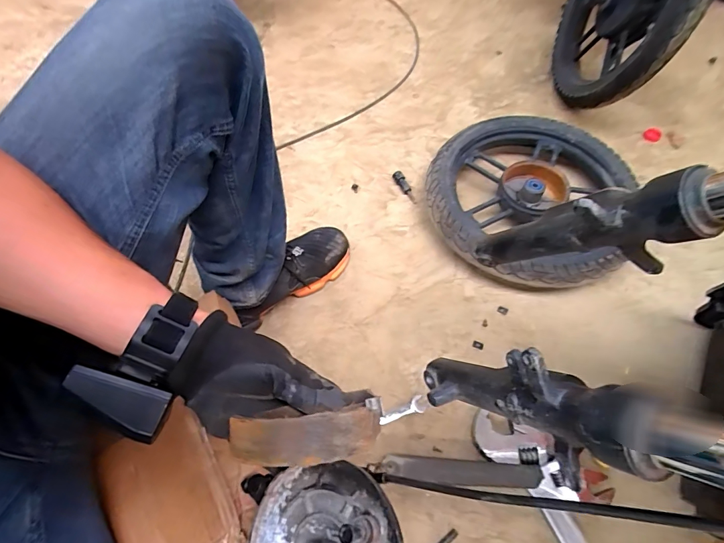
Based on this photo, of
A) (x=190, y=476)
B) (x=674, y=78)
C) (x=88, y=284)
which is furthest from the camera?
(x=674, y=78)

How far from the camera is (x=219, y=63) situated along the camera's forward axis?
0.986 feet

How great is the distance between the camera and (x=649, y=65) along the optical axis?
0.705 meters

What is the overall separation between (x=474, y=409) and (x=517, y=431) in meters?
0.064

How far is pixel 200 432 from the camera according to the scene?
0.372 m

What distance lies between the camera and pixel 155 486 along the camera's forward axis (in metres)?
0.361

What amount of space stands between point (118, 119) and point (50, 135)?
0.049 m

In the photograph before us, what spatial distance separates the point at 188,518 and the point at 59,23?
1587 mm

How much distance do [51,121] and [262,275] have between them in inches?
12.36

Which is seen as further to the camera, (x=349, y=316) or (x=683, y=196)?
(x=349, y=316)

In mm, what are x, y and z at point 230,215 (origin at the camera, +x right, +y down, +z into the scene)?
(-149, -63, 441)

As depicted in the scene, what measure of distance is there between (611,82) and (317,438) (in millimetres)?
878

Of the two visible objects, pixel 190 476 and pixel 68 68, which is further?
pixel 190 476

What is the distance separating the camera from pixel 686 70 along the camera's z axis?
38.57 inches

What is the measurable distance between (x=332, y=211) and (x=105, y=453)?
1.779ft

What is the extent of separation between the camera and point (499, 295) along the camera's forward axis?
67.8 cm

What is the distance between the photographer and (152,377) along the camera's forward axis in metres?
0.284

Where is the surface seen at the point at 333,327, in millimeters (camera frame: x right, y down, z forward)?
(-49, 96, 668)

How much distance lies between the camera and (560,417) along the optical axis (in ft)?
0.757

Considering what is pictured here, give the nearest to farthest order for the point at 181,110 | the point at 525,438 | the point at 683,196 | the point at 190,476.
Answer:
the point at 683,196 < the point at 181,110 < the point at 190,476 < the point at 525,438

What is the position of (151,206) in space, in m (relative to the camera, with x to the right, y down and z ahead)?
(-0.170, -0.053, 0.315)

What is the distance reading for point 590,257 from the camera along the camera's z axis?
616mm

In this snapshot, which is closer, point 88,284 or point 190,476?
point 88,284
